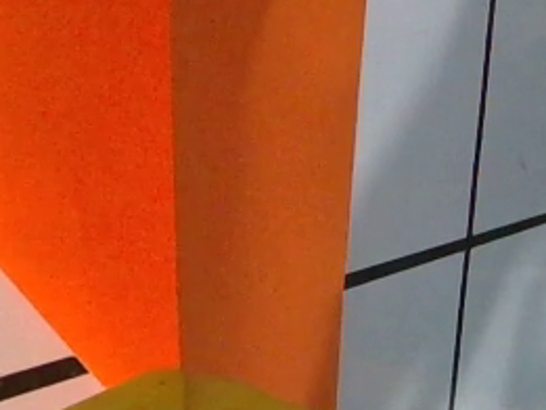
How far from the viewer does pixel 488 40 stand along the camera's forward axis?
247 mm

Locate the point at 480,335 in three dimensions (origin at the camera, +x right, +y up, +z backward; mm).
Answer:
(65, -41, -279)

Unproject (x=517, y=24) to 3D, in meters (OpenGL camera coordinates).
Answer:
(0.075, 0.056, -0.261)

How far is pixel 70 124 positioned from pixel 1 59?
1.4 cm

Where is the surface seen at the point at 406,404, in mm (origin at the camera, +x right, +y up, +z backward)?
(36, -55, -243)

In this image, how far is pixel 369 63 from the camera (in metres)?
0.20

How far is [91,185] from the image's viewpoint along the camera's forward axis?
0.396ft

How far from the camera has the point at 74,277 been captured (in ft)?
0.41

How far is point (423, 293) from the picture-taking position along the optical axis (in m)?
0.24

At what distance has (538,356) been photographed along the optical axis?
327mm

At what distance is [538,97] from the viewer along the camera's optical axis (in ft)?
0.94

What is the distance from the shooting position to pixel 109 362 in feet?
0.43

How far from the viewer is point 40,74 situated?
0.373ft
